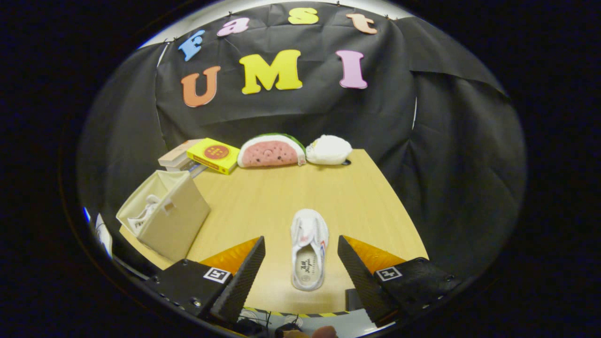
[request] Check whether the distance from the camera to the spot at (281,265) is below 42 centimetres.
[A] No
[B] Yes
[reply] B
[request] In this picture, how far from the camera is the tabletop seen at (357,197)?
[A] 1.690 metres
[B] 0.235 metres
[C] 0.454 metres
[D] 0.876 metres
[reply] C
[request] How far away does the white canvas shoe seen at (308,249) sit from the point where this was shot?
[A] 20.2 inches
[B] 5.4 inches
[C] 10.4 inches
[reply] C
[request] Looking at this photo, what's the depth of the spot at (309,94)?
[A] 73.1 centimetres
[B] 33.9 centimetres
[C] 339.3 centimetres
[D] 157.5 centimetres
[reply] A
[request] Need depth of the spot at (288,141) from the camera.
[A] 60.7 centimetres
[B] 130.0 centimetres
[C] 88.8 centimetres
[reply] A
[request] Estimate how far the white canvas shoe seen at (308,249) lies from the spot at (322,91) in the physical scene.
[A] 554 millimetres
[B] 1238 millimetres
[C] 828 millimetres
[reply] C
